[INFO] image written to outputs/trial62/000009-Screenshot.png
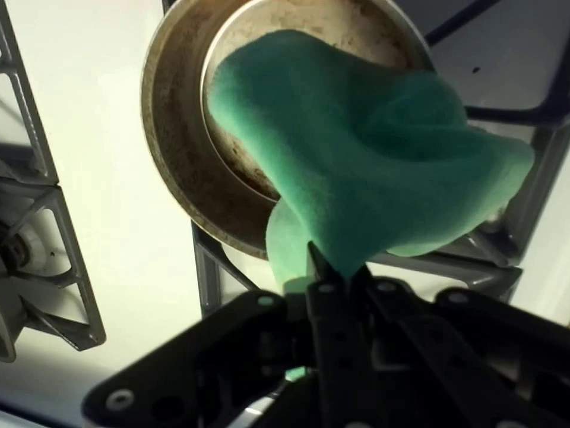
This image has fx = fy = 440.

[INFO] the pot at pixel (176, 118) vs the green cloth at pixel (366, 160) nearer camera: The green cloth
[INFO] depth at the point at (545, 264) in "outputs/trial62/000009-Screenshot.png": 0.324 meters
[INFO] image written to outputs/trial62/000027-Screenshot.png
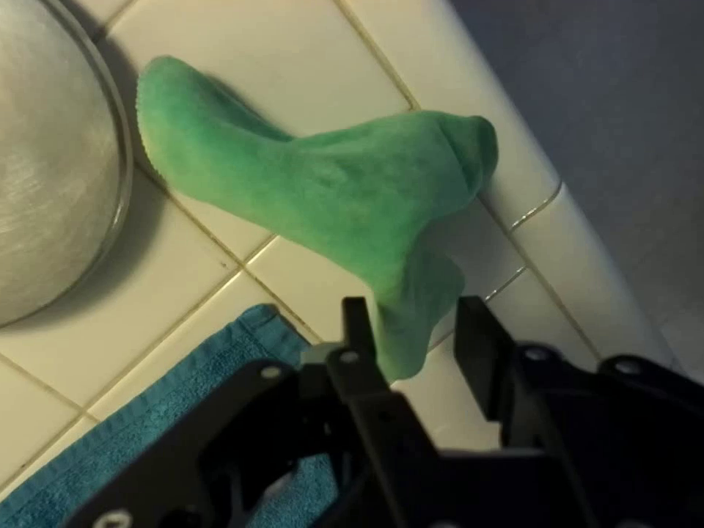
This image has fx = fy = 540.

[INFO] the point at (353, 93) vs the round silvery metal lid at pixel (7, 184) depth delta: 0.045 meters
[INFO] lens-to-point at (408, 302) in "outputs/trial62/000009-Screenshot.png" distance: 0.122 meters
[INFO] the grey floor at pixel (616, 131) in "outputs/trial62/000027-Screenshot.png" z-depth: 1.376 meters
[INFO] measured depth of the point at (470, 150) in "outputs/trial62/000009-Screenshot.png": 0.163 meters
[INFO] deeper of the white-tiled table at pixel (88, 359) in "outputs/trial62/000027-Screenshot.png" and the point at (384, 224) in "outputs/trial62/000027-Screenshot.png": The white-tiled table at pixel (88, 359) in "outputs/trial62/000027-Screenshot.png"
